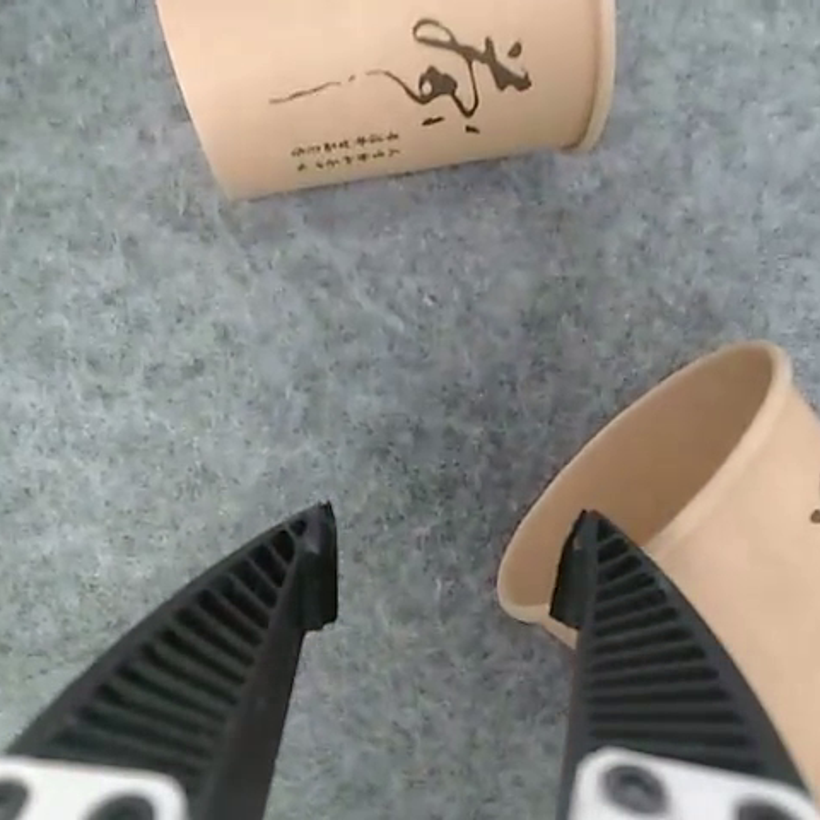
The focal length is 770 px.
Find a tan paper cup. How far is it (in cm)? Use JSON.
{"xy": [306, 93], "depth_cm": 15.7}
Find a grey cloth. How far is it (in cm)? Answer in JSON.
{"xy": [101, 368], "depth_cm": 19.4}
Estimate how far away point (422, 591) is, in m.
0.186
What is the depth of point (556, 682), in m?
0.184
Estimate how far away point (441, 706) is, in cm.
18.1
